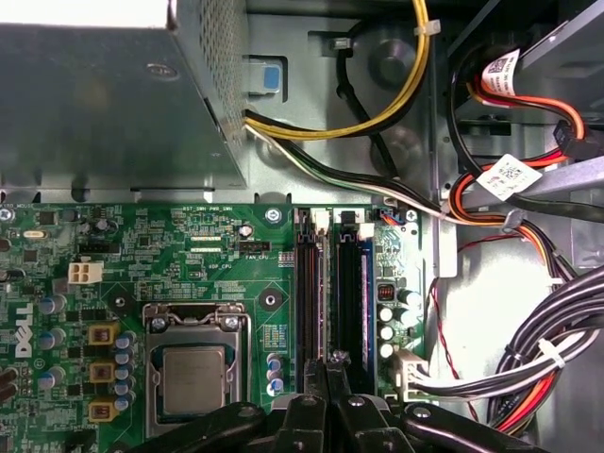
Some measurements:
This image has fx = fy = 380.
Depth comparison between point (499, 103) and point (408, 298): which is farther?
(a) point (499, 103)
(b) point (408, 298)
b
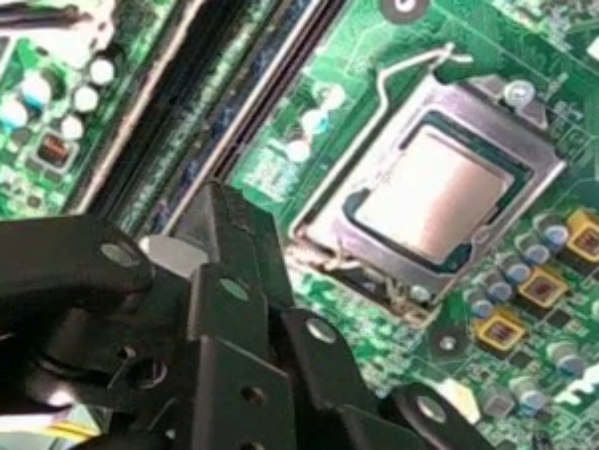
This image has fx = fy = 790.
Depth comparison between point (243, 269) and point (355, 210): which is farther?
(a) point (355, 210)
(b) point (243, 269)
a
